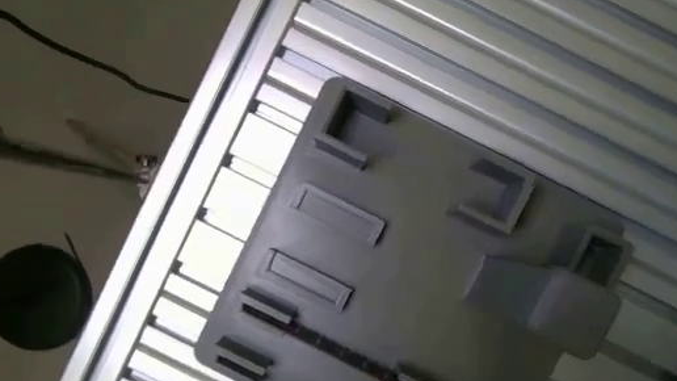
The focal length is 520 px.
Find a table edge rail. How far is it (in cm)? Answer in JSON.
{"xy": [180, 210], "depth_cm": 34.3}
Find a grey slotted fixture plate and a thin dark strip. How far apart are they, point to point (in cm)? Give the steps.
Grey slotted fixture plate: pixel (421, 269), depth ≈ 33.3 cm
Thin dark strip: pixel (333, 350), depth ≈ 32.7 cm
Difference across the image ≈ 7.5 cm
Depth difference = 33.3 − 32.7 = 0.6 cm
Distance = √(difference across the image² + depth difference²) = √(7.5² + 0.6²) = 7.5 cm
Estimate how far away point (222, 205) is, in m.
0.342
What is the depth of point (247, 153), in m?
0.341
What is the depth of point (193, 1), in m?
1.115
